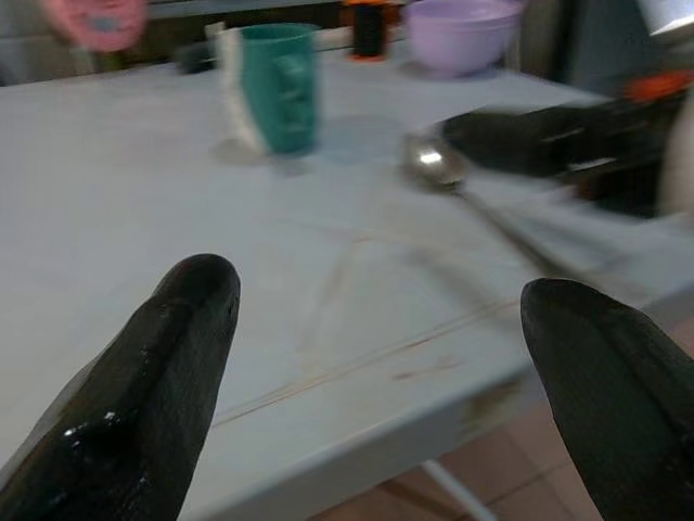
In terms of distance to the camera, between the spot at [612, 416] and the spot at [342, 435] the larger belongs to the spot at [342, 435].
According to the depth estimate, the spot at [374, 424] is 179 millimeters from the camera.
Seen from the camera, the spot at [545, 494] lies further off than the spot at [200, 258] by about 712 millimeters.
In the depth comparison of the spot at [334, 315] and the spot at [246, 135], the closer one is the spot at [334, 315].
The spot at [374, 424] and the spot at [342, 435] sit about 14 millimeters from each other.
